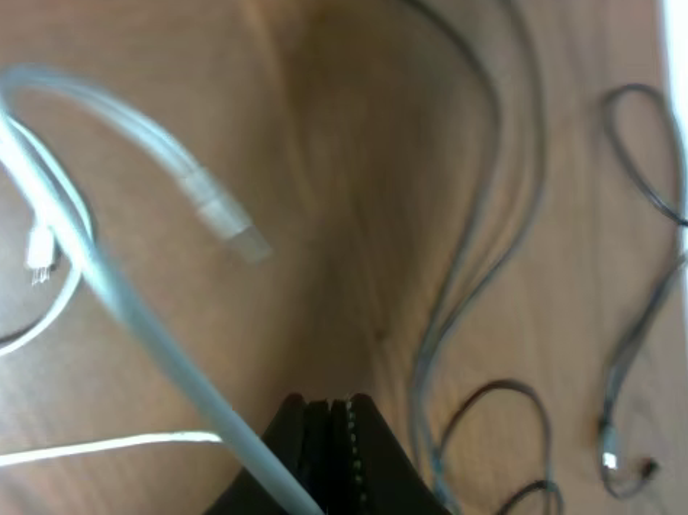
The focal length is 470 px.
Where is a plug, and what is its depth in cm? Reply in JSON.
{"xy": [42, 245], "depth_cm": 21.2}
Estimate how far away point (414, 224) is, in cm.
30.4
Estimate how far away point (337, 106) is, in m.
0.267
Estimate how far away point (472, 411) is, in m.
0.355
